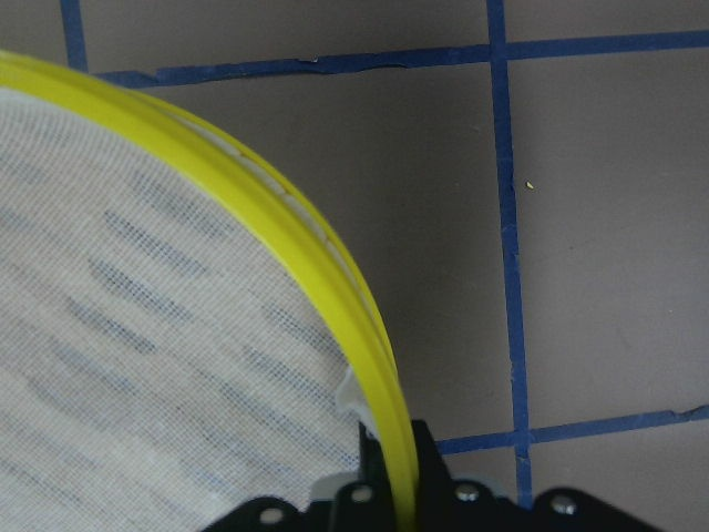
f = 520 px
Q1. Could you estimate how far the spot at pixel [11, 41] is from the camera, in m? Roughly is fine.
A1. approx. 0.27 m

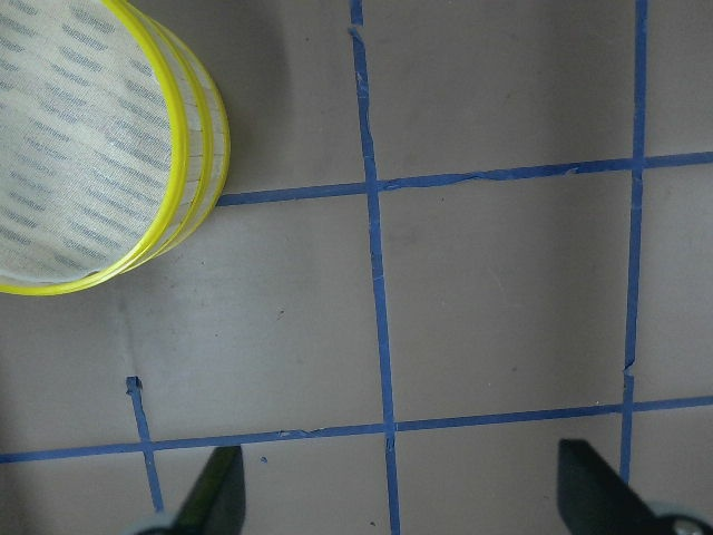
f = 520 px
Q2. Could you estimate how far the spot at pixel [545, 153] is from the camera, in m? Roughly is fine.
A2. approx. 0.45 m

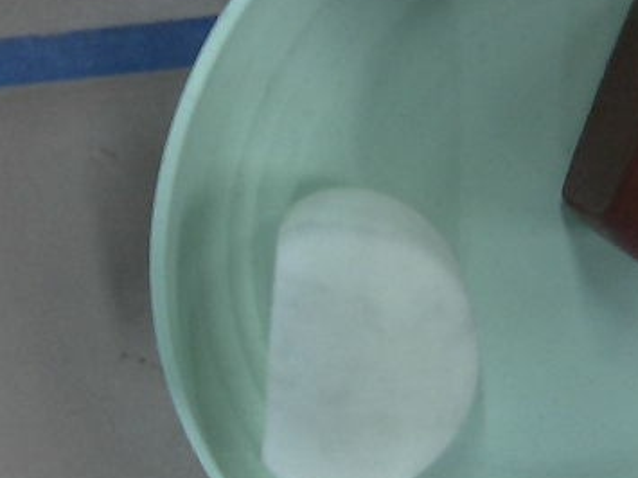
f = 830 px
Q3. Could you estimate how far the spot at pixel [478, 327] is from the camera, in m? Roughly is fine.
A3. approx. 0.20 m

